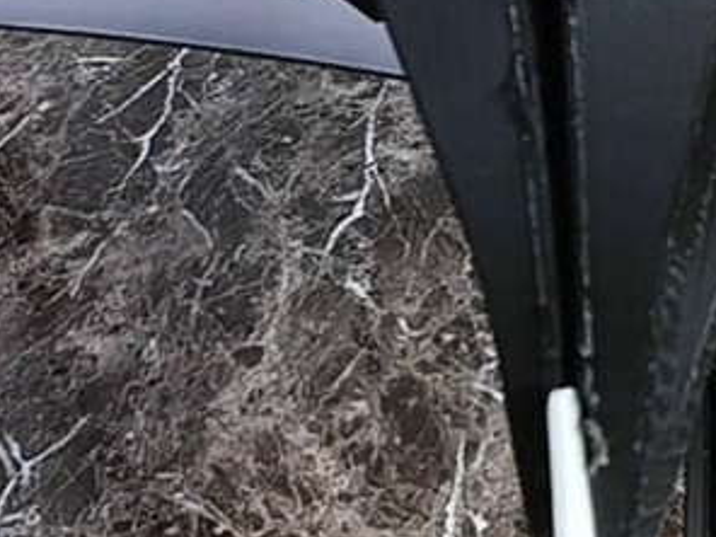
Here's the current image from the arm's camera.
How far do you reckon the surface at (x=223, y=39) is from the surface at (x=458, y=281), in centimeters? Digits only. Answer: 38.2
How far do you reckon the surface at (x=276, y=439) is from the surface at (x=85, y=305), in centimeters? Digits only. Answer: 14.8
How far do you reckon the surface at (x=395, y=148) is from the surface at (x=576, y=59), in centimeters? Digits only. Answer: 50.6
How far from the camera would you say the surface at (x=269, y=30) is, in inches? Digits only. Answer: 28.5
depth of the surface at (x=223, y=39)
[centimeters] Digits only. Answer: 74.5
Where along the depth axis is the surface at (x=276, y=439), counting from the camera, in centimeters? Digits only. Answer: 41.3
